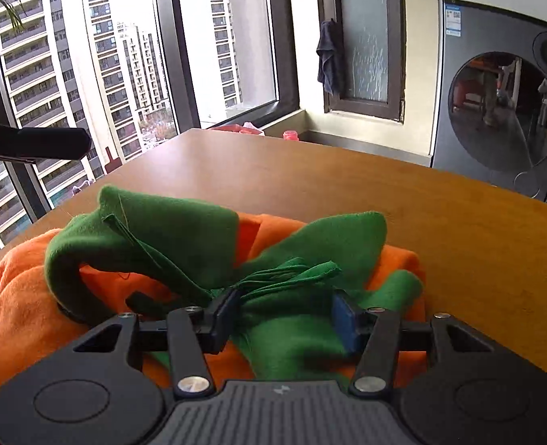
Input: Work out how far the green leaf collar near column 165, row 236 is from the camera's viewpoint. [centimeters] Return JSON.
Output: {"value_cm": 16.1}
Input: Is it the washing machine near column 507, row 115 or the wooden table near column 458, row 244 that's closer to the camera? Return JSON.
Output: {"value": "wooden table"}
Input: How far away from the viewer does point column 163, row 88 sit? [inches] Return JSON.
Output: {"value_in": 42.6}
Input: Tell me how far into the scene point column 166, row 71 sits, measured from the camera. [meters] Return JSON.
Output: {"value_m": 1.035}
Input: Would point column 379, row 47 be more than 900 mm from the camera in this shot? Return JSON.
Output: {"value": true}
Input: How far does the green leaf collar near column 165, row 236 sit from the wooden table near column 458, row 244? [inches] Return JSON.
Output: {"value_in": 8.2}
